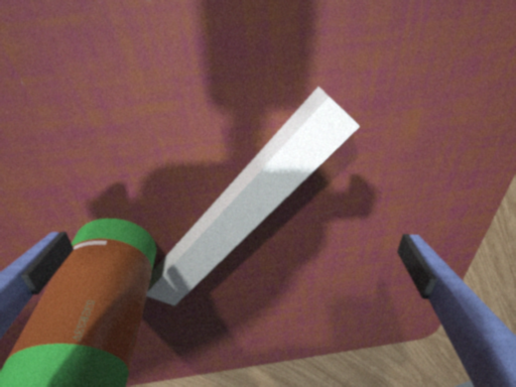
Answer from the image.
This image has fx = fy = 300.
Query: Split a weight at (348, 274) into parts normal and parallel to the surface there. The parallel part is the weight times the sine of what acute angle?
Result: 0 degrees.
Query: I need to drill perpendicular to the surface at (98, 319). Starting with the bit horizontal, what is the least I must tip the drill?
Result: 0 degrees.
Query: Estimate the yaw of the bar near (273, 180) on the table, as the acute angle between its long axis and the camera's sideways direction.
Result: 50 degrees.
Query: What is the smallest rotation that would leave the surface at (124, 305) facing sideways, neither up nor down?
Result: 0 degrees.
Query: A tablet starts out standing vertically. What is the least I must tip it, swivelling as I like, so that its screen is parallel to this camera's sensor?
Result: 54 degrees.
